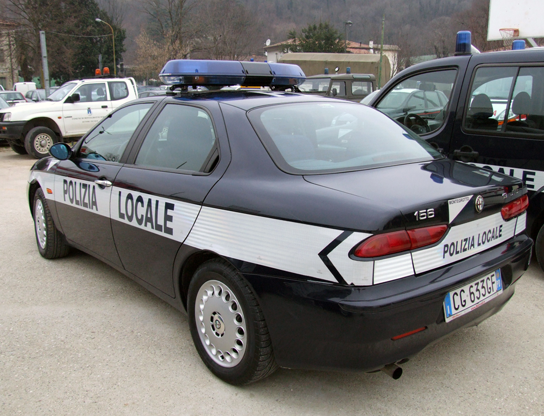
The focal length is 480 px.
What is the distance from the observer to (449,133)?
14.6 ft

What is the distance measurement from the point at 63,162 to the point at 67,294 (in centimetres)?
113

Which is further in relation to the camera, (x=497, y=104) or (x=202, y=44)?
(x=202, y=44)

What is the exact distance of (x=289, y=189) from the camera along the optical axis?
2324 mm

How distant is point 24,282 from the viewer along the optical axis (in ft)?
13.5

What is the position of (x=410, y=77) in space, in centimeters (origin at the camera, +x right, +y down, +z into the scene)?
(140, -132, 491)

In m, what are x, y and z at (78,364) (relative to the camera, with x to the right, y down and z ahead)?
(-1.14, 0.93, 2.86)

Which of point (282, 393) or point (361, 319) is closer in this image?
point (361, 319)

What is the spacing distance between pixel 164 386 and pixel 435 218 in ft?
5.51

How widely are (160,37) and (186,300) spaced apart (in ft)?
166

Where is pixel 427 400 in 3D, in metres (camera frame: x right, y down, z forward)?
(0.80, 0.99, 2.50)

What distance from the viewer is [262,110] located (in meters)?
2.88

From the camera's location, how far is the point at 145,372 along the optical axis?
9.12 ft

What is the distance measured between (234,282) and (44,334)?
5.36ft

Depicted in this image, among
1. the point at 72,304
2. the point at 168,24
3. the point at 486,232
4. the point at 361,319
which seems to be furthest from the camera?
the point at 168,24

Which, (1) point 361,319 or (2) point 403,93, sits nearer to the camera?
(1) point 361,319

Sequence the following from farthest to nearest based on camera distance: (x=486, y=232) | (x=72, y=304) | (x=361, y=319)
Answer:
1. (x=72, y=304)
2. (x=486, y=232)
3. (x=361, y=319)

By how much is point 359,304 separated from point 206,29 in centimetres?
3892

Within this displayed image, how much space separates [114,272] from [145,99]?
164 cm

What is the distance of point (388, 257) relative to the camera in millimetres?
2069

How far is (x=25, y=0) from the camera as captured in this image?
35889 mm

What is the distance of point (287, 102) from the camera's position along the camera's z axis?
3064 millimetres

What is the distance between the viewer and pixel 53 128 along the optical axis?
12095mm
